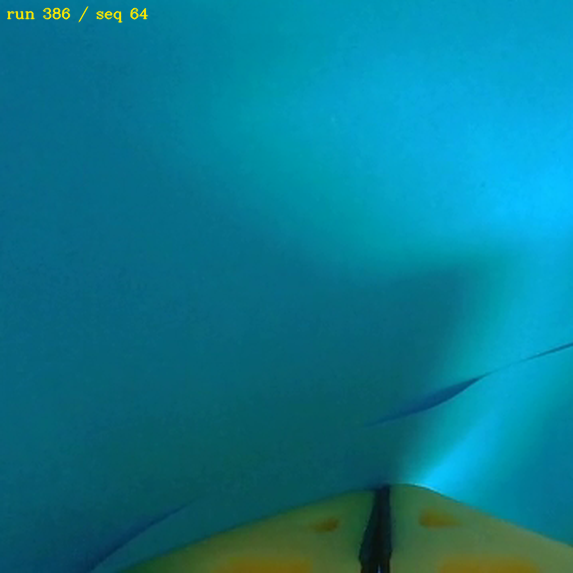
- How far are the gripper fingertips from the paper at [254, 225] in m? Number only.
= 0.055
